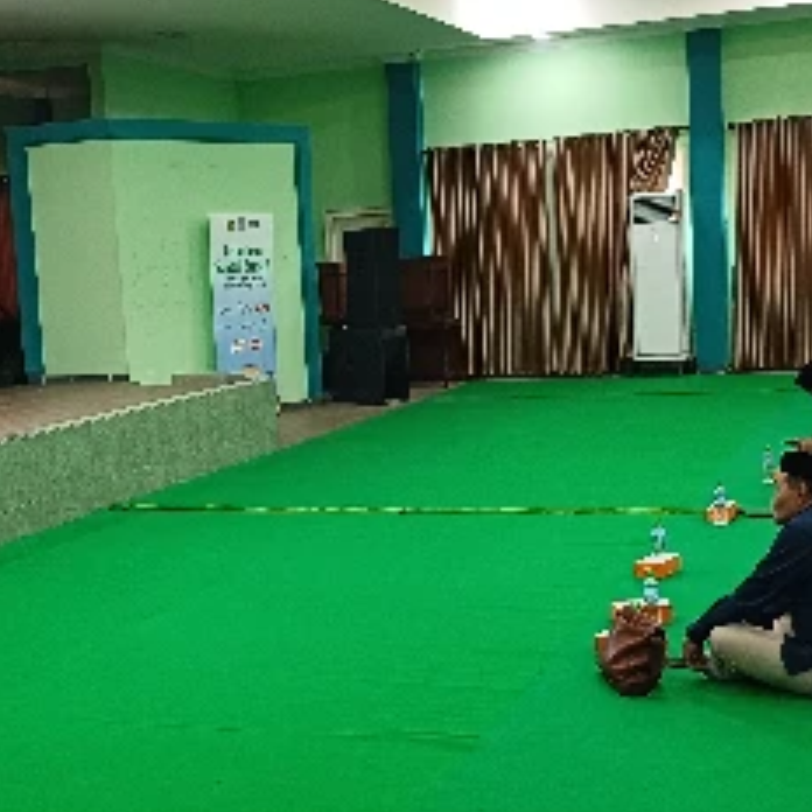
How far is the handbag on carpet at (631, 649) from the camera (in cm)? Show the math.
Edges: (631, 603), (631, 697)
True size ≈ 28.9 cm
Apparent size = 697 - 603 = 94 px
Focal length ≈ 1440 px
Depth = focal length · true size / apparent size = 1440 · 28.9 / 94 = 442.7 cm
